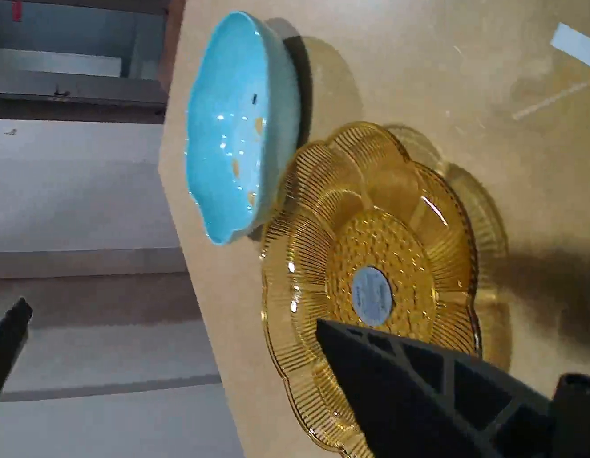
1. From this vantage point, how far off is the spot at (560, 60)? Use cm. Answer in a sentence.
The depth is 20 cm.
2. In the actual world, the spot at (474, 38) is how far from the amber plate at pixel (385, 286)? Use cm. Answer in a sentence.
The distance is about 16 cm.
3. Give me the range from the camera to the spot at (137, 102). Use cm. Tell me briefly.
Roughly 353 cm from the viewpoint.
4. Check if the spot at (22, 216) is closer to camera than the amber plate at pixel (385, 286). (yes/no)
no
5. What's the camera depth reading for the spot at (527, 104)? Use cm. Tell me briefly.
Roughly 22 cm.
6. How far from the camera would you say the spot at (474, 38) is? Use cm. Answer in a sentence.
It's roughly 24 cm from the lens.
